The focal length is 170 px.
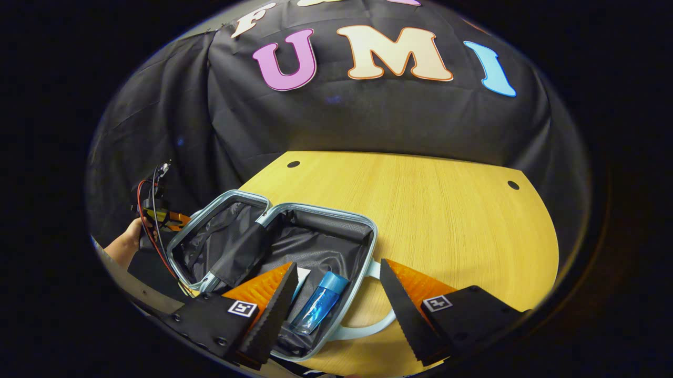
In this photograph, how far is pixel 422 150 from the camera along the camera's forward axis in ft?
1.84

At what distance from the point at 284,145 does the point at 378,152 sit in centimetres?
40.1

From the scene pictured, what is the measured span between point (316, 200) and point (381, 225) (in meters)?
0.20

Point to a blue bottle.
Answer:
[320, 298]

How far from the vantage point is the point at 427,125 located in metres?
0.49

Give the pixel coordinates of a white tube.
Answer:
(303, 275)

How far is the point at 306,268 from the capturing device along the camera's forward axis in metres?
0.30

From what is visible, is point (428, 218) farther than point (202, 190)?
No

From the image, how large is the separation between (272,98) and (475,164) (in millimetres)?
870

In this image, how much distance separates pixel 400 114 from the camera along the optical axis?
494 mm

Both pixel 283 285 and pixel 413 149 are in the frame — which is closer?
pixel 283 285

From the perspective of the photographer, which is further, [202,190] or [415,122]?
[202,190]

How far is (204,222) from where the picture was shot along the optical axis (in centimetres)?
39.5

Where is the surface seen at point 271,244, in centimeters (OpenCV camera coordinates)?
(-14.8, 13.4, 34.7)

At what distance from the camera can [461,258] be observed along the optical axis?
0.783 ft

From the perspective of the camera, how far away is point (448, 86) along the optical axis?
36.2 centimetres

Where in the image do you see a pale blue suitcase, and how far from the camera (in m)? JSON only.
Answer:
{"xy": [336, 214], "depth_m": 0.326}

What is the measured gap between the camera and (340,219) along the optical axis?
325 mm

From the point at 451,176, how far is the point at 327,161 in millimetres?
451

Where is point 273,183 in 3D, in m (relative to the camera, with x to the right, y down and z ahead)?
(-0.229, -0.040, 0.575)

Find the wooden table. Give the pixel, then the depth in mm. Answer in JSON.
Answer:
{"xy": [452, 210], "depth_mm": 348}
